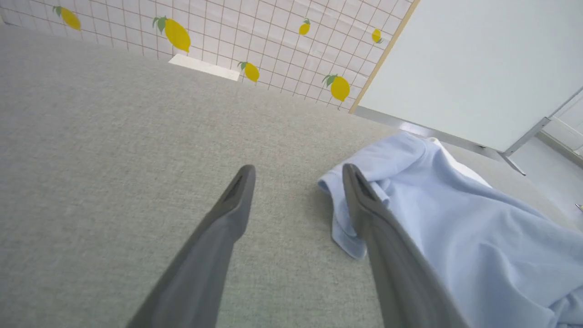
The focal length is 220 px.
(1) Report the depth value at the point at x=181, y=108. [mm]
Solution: 229 millimetres.
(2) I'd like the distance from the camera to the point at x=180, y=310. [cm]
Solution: 5.2 centimetres.
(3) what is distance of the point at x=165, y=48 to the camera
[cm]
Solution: 74.0 centimetres.
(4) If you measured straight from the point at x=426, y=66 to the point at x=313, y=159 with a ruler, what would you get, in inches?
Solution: 40.2 inches.
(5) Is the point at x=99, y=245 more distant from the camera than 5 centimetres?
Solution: Yep.
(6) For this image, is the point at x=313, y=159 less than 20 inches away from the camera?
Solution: Yep.
